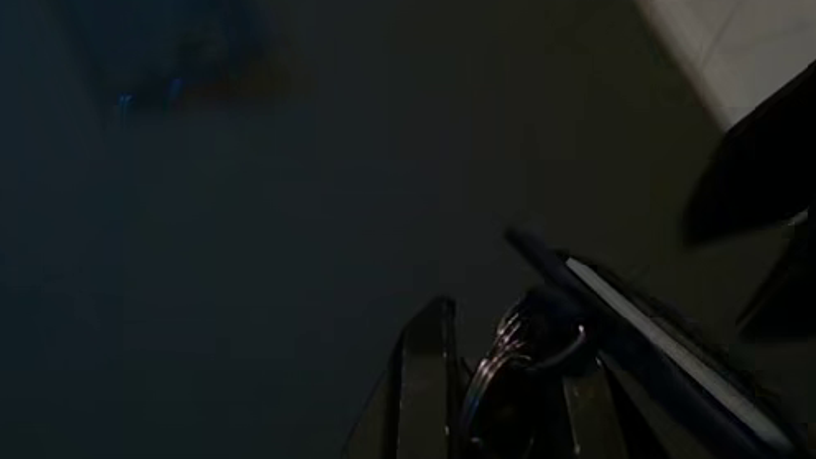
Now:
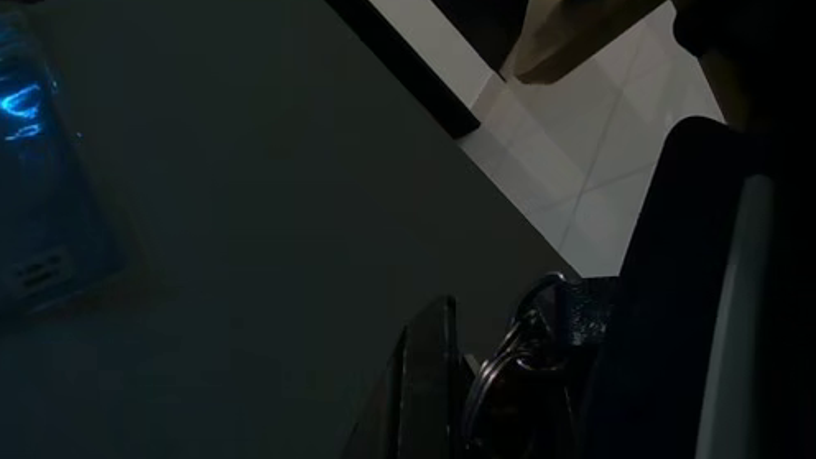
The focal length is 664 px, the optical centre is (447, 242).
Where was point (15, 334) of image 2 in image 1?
[170, 105]
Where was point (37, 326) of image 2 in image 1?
[190, 99]
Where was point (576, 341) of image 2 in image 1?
on the gripper
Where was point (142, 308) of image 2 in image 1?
[292, 92]
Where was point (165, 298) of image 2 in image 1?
[314, 85]
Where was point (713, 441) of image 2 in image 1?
on the gripper
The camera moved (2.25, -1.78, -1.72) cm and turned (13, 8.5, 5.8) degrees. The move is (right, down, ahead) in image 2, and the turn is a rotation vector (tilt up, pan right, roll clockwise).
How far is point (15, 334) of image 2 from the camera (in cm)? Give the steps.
Match in image 1: (170, 105)
Lens distortion: too large to triangulate
Depth ≈ 22.4 cm
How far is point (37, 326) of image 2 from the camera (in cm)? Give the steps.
Match in image 1: (190, 99)
Lens distortion: too large to triangulate
Depth ≈ 22.9 cm
